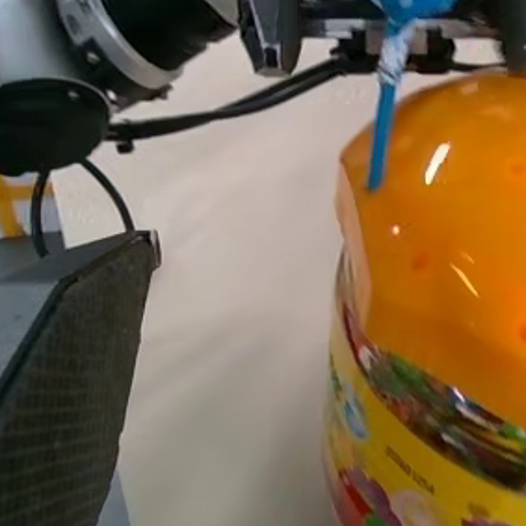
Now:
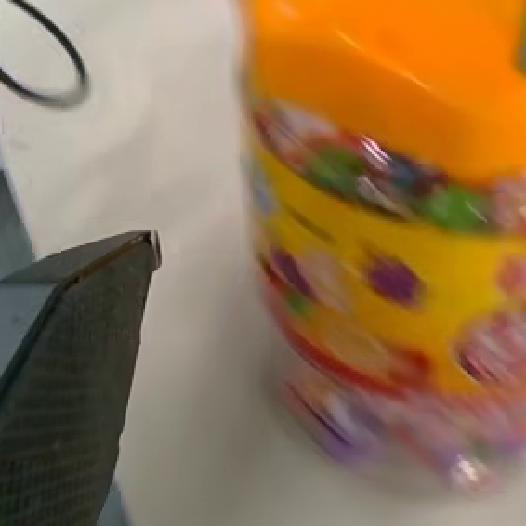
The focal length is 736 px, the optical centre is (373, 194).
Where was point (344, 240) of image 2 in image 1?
[447, 494]
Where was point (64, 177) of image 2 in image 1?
hidden
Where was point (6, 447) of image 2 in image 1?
on the gripper
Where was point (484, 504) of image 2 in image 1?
out of view
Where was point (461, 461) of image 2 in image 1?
out of view
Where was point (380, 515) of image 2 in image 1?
out of view
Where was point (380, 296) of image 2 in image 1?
out of view
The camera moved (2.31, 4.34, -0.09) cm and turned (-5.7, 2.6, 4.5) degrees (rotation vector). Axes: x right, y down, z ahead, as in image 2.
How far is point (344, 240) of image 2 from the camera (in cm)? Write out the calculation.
Match in image 1: (447, 494)
Lens distortion: small
With the camera's turn undone = (447, 494) rotated by (5.7, -2.6, -4.5) degrees = (431, 406)
Shift in y = 406 - 240 = 166 px
Pixels from centre = 406 - 194 = 212 px
Depth = (focal length * move down - pixels from centre * move ahead) / shift = (736 * 4.34 - 212 * (-0.09)) / 166 = (3194.24 - (-19.08)) / 166 = 3213.32 / 166 = 19.4 cm
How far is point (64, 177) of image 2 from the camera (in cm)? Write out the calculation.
Match in image 1: hidden, so can't triangulate
Depth ≈ 42.2 cm
